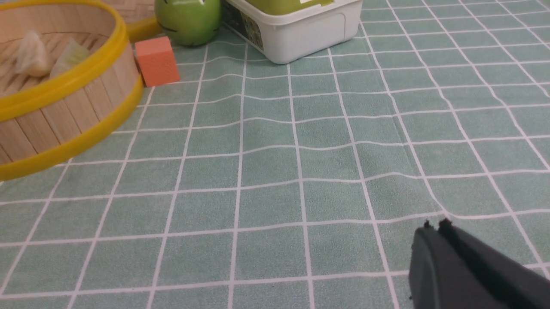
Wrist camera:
[request] Tell which is farther away: point 91,202 or point 279,17.
[reply] It would be point 279,17.
[request] Tell me which of point 193,30 and the steamer at 64,111 sits nearer to the lens.
[reply] Going with the steamer at 64,111.
[request] Identify the one closer to the camera: point 503,90 or point 8,166.
[reply] Closer: point 8,166
